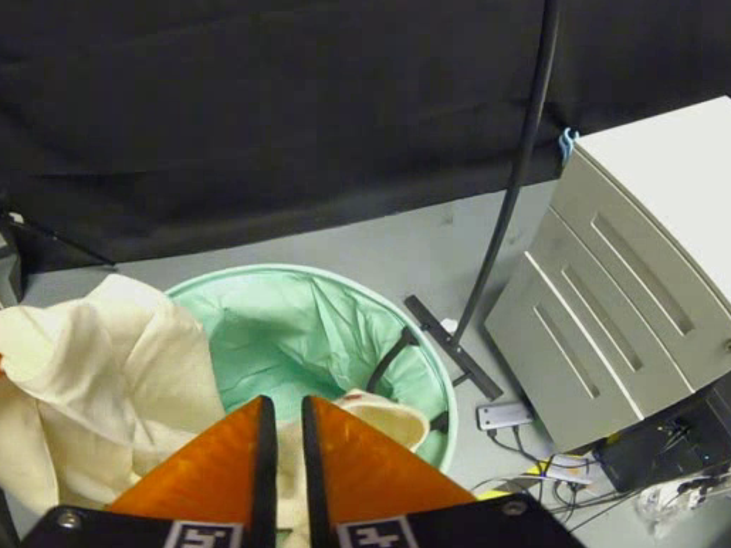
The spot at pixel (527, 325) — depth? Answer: ~771 millimetres
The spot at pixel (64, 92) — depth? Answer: ~623 millimetres
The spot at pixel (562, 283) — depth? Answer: ~655 millimetres
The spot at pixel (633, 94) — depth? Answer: ~1157 millimetres
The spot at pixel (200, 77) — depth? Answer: ~709 millimetres
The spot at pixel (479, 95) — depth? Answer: ~963 millimetres
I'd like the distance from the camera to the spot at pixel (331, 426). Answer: ~144 millimetres
